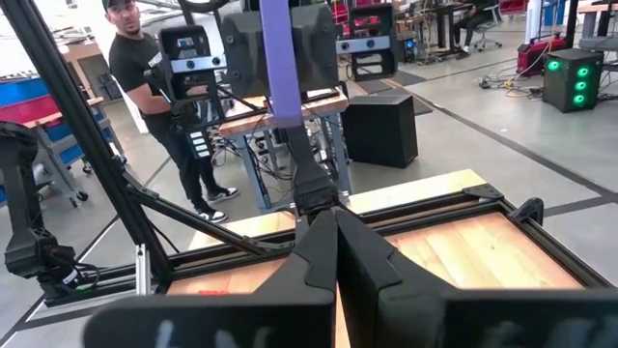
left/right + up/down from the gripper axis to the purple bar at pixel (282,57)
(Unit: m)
0.025 left; 0.054 up
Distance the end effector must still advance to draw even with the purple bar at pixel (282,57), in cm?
9.0
